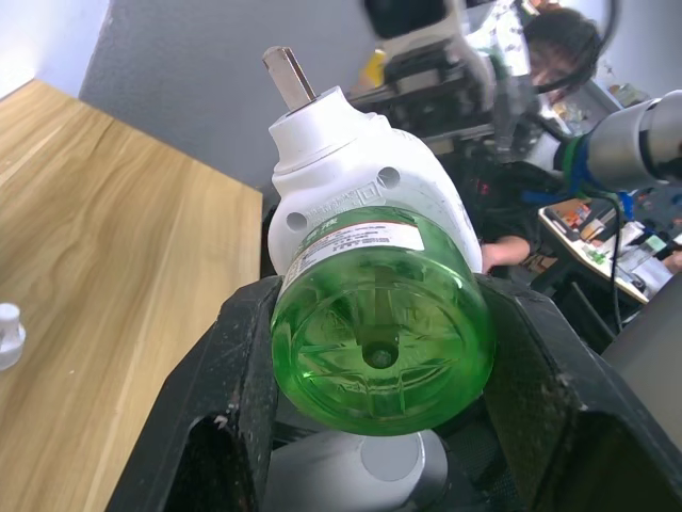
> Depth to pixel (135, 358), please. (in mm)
The depth is 309 mm.
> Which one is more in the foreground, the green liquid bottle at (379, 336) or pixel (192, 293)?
That's the green liquid bottle at (379, 336).
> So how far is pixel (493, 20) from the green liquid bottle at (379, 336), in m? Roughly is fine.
Approximately 0.18 m.
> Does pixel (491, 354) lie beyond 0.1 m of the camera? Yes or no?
No
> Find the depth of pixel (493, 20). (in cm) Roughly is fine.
About 20 cm.
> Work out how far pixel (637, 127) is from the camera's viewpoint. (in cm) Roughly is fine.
The depth is 29 cm.
